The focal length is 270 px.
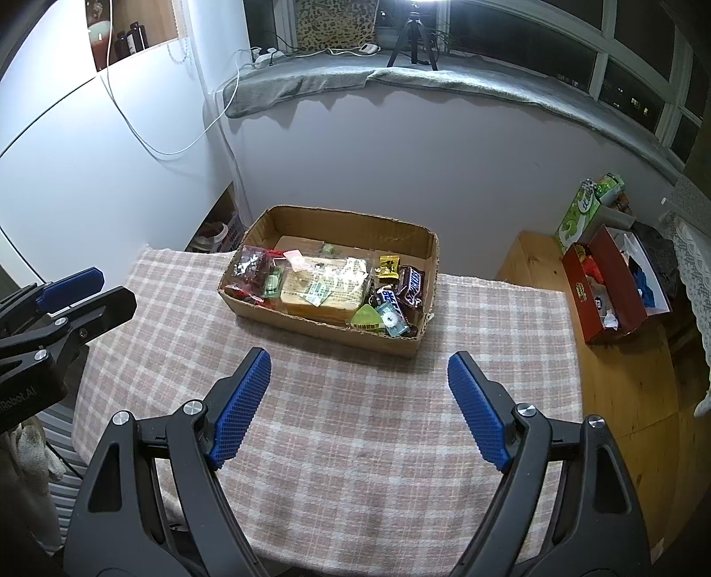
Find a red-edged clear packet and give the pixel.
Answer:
(249,271)

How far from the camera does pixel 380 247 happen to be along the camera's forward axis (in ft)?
1.35

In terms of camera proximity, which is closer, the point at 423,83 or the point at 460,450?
the point at 460,450

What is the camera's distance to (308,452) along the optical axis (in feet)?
0.85

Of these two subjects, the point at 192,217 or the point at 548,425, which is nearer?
the point at 548,425

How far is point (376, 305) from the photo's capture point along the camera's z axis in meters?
0.34

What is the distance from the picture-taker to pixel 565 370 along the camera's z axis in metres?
0.29

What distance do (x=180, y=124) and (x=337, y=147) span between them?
1.424ft

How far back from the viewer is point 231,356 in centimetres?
33.0

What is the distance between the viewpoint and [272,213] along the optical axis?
406mm

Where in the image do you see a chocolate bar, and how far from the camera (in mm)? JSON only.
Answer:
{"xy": [411, 284], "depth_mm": 340}

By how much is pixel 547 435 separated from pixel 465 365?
4.9 centimetres

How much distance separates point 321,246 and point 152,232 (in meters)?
0.43

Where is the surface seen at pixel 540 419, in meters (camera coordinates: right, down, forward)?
(0.059, 0.044, 0.065)

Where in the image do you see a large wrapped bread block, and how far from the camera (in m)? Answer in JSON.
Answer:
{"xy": [329, 289], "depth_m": 0.338}

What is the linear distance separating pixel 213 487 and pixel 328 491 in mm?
256

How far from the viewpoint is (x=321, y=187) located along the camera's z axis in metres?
0.80

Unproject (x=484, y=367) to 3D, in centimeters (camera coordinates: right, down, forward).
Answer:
(16.1, 11.0, 30.7)

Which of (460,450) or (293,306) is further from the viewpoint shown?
(293,306)

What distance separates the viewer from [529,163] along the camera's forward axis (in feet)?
1.95
